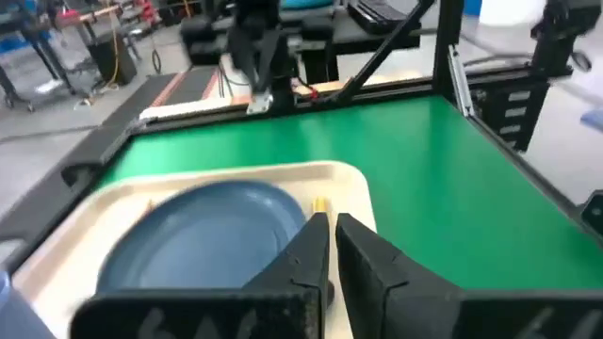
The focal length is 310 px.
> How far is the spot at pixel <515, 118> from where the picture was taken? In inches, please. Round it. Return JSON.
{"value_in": 29}
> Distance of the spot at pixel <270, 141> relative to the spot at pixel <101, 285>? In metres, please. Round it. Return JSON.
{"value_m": 0.37}
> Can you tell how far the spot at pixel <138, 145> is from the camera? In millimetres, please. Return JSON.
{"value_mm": 688}
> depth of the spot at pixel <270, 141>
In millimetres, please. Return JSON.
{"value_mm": 618}
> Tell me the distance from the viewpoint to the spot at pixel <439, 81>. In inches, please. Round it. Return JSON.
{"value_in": 26}
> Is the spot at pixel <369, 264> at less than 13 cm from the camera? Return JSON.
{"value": true}
